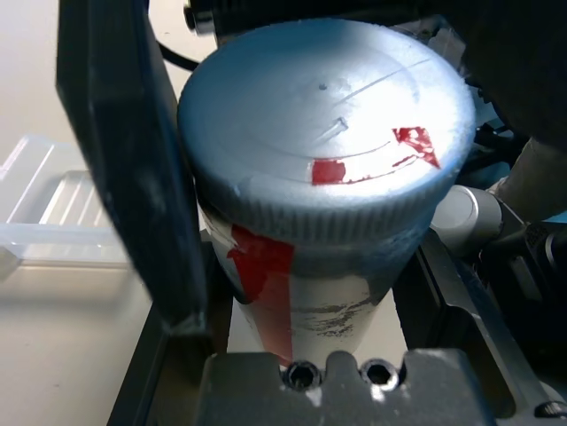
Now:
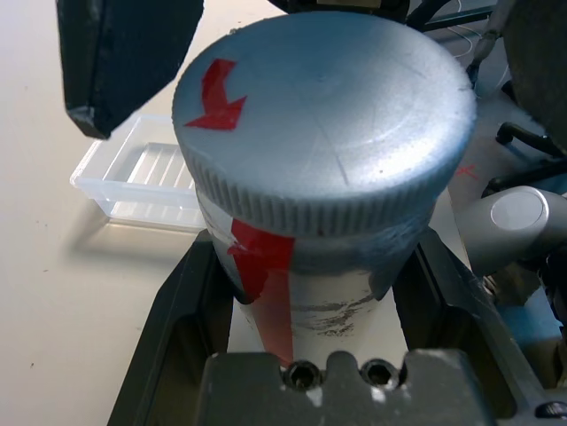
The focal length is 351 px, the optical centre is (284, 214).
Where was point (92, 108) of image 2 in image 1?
moved
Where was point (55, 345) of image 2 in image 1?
out of view
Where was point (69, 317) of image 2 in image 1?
out of view
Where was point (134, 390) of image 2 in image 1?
on the gripper
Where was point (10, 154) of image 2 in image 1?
out of view
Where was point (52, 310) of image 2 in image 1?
out of view
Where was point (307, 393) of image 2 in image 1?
on the gripper
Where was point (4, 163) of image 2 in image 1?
out of view
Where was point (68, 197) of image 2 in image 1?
out of view
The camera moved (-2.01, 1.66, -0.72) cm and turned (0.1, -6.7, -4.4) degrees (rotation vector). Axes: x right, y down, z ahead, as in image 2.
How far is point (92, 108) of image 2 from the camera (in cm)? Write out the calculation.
Same point in image 1: it moved, so can't triangulate
Estimated depth: about 6.5 cm
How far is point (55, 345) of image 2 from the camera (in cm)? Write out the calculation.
Same point in image 1: out of view, so can't triangulate
Estimated depth: about 21.0 cm
